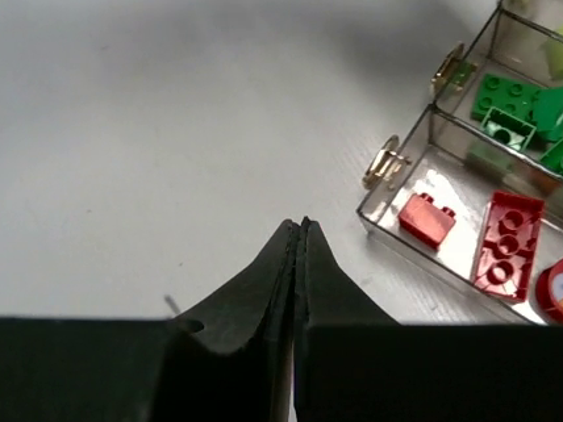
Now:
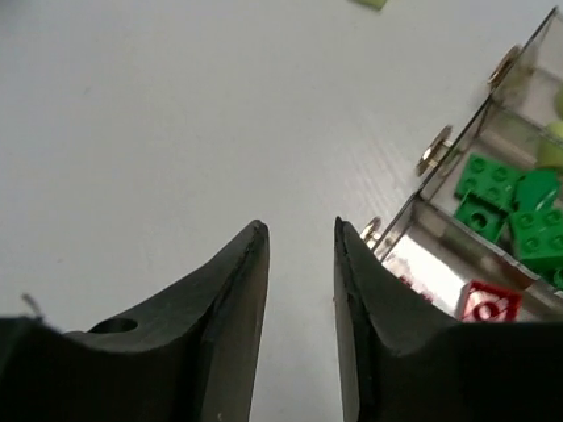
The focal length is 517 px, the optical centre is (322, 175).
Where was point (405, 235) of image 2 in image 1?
[425, 159]
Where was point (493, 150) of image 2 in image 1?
[508, 68]
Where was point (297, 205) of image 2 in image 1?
[317, 139]
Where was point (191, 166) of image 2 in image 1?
[211, 111]
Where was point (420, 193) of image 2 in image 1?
[436, 104]
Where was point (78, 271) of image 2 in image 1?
[110, 219]
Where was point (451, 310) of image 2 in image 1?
[478, 225]
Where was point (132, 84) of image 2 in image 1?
[147, 40]
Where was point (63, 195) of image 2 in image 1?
[90, 149]
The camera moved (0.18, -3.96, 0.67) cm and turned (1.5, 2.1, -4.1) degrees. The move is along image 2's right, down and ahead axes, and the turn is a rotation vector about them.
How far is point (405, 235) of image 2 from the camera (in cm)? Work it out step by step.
In image 1: (425, 159)
Lens distortion: small
Without the rotation = (425, 159) rotated by (-1.5, -2.1, 4.1) degrees = (406, 179)
Shift in y = 179 - 235 = -56 px
Pixels from centre = 179 - 175 = 4 px
Depth = (focal length * move down - pixels from centre * move ahead) / shift = (517 * (-3.96) - 4 * 0.67) / (-56) = (-2047.32 - 2.68) / (-56) = -2050 / (-56) = 36.6 cm
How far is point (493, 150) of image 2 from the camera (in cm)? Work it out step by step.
In image 1: (508, 68)
Lens distortion: small
Without the rotation = (508, 68) rotated by (-1.5, -2.1, 4.1) degrees = (493, 96)
Shift in y = 96 - 150 = -54 px
Pixels from centre = 96 - 175 = -79 px
Depth = (focal length * move down - pixels from centre * move ahead) / shift = (517 * (-3.96) - (-79) * 0.67) / (-54) = (-2047.32 - (-52.93)) / (-54) = -1994.39 / (-54) = 36.9 cm
